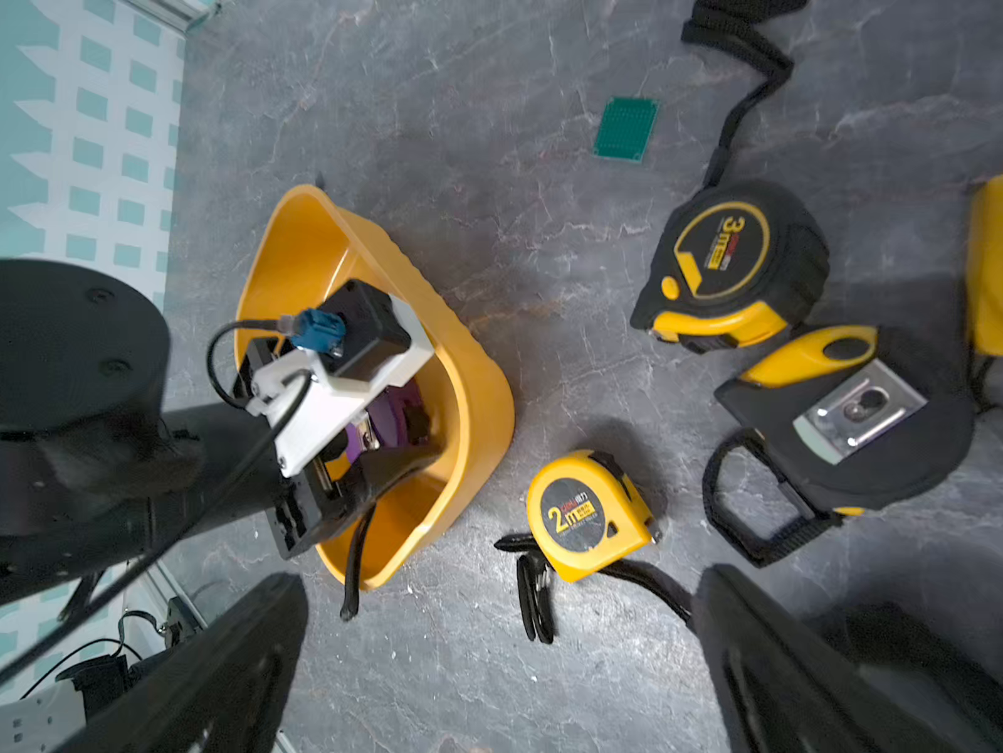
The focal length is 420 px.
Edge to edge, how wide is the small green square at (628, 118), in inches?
1 inch.

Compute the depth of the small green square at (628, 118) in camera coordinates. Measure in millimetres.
229 millimetres.

